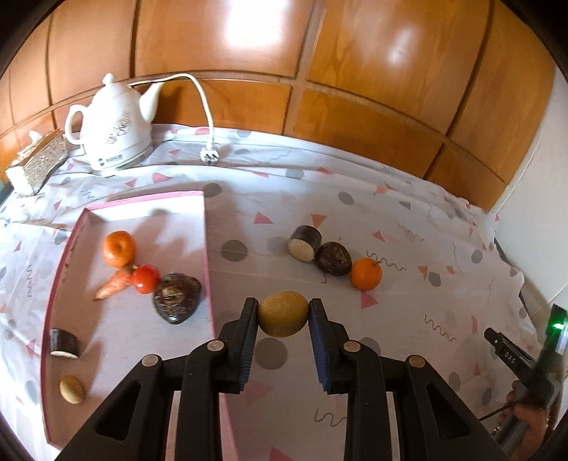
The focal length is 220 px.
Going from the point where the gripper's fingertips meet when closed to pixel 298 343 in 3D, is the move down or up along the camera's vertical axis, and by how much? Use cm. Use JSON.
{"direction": "down", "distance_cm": 5.6}

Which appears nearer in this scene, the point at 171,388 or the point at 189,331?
the point at 171,388

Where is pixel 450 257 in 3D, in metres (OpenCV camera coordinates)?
(0.328, 0.020, 0.332)

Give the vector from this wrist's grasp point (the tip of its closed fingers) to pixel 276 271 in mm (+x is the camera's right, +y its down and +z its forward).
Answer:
(-6, -8, 110)

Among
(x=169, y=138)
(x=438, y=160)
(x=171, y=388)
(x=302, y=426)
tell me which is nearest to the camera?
(x=171, y=388)

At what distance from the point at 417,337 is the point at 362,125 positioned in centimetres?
41.9

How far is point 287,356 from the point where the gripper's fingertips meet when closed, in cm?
8.2

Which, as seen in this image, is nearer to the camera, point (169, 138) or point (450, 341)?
point (450, 341)

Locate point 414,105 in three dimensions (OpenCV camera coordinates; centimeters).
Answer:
(29.0, -31.1, 33.8)

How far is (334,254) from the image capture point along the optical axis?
0.247 m

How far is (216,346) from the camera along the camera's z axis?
0.074 metres

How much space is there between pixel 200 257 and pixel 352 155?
39.1cm

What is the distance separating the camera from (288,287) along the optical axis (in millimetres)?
231

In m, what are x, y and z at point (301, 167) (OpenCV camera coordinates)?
(0.037, -0.151, 0.392)

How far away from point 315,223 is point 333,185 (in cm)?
9.8

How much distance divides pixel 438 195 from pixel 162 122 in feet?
2.378

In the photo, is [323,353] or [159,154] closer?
[323,353]

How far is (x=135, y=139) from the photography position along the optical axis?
300 mm

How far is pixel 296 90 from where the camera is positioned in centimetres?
35.9

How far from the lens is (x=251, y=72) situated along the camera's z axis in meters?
0.326

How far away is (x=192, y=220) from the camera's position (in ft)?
0.846

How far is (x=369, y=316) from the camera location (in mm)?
226

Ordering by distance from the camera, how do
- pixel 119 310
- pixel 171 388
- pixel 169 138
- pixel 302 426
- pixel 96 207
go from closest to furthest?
pixel 171 388, pixel 302 426, pixel 119 310, pixel 96 207, pixel 169 138

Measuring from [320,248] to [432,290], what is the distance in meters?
0.197

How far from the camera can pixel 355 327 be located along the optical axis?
0.701 feet

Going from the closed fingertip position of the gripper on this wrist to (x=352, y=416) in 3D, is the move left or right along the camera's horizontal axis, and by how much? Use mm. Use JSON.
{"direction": "right", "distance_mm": 20}

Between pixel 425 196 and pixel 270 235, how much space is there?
429 millimetres
